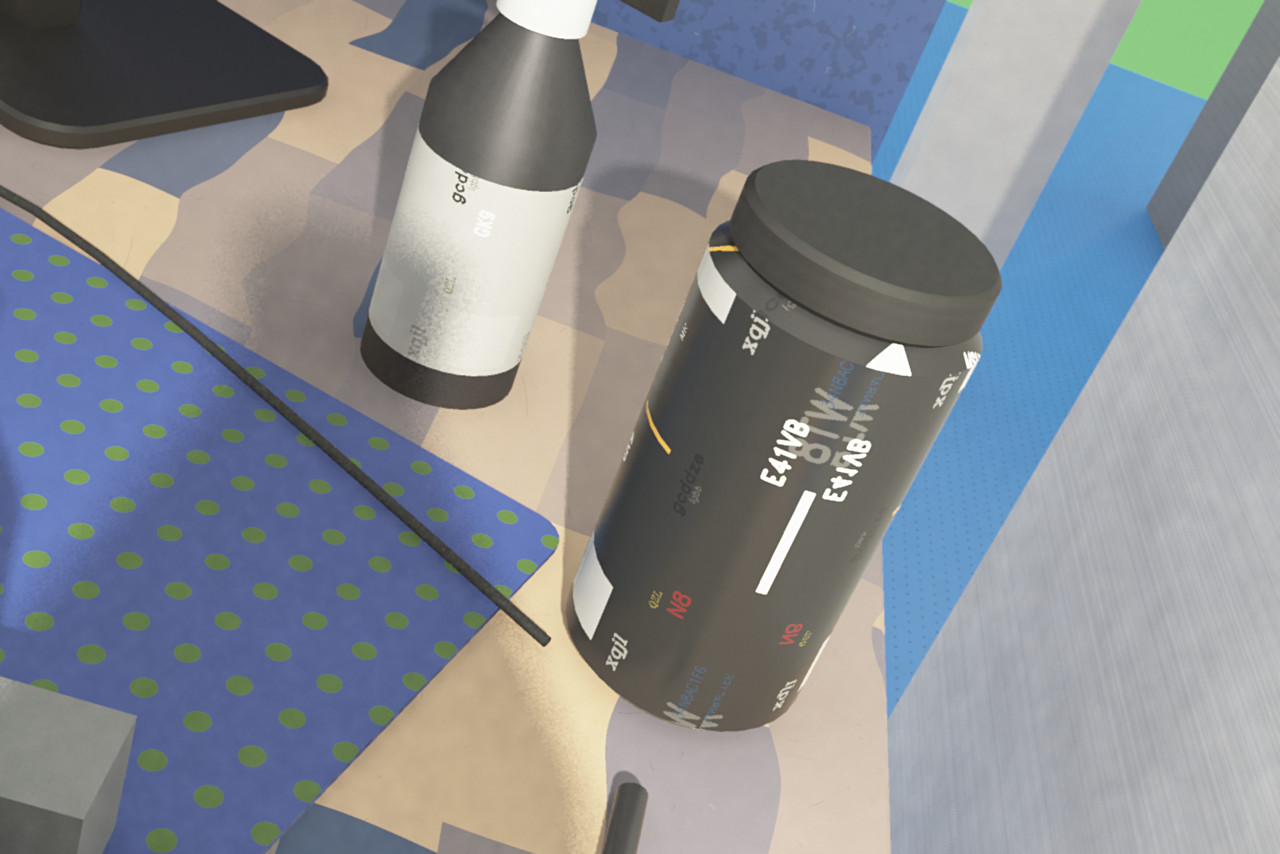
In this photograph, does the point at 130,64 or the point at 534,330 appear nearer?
the point at 534,330

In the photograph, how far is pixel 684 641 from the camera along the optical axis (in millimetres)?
402

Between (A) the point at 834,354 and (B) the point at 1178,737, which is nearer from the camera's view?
(A) the point at 834,354

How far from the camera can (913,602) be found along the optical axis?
1.837 meters

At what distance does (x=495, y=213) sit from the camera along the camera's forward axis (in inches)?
18.73

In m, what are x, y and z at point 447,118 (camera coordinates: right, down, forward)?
(-0.061, -0.098, 0.466)

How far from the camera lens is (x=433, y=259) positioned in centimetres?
48.8

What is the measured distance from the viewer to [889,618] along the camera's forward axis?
179.3cm

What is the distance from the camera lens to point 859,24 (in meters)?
0.893

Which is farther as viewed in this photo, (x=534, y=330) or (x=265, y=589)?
(x=534, y=330)

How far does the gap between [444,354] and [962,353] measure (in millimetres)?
202

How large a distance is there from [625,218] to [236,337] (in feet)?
0.778

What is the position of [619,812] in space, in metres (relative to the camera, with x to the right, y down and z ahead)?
(-0.005, 0.100, 0.380)

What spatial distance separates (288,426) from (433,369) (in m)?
0.057

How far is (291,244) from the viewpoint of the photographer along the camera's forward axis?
0.575 m

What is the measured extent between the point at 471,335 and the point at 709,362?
5.99 inches

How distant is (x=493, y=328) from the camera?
0.503 metres

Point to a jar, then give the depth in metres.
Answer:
(777,441), 0.365 metres
